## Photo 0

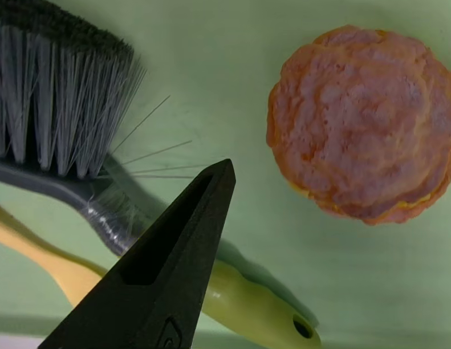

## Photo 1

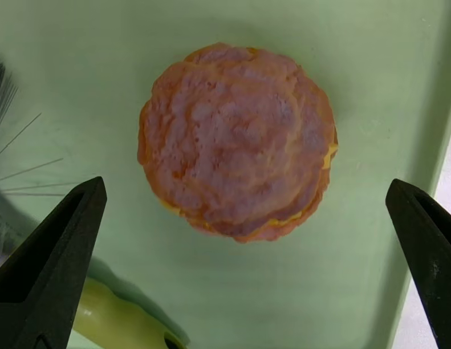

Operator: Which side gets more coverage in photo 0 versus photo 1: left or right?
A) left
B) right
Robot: A
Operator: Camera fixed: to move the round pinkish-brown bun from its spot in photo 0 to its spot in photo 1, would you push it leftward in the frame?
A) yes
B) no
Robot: A
